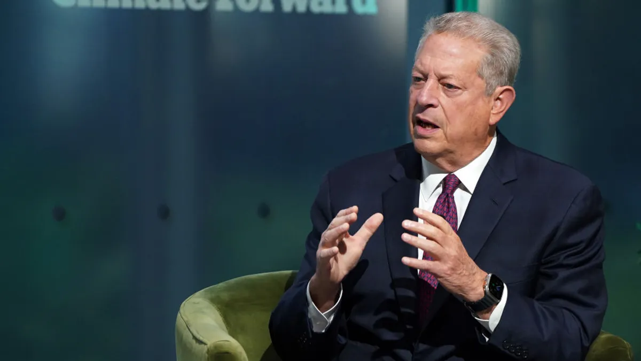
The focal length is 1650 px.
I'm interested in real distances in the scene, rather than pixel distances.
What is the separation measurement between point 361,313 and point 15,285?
2511 millimetres

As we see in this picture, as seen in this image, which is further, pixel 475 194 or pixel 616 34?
pixel 616 34

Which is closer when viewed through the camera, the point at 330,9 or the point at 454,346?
the point at 454,346

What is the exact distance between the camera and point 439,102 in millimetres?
4371

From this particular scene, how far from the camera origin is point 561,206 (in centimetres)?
435

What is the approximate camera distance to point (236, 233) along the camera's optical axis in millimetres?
6680

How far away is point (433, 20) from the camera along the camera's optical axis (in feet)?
14.9

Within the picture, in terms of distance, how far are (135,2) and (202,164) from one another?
70 cm

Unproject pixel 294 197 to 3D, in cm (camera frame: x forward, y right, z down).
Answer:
(675, -11, 7)

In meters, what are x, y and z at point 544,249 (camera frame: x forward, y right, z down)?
(4.32, 0.59, 0.18)

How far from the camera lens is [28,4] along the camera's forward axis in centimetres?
646

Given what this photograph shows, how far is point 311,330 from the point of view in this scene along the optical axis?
14.3 ft

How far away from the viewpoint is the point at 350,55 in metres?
6.60

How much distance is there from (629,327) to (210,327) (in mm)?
2744

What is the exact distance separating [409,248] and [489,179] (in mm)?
284

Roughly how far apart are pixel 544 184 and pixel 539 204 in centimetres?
9

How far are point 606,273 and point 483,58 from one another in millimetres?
2491

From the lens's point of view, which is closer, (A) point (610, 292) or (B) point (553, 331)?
(B) point (553, 331)

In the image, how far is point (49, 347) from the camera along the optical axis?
265 inches

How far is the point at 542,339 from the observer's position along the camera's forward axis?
13.3ft

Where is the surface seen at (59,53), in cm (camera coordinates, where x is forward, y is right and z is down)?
(646, -102, -50)
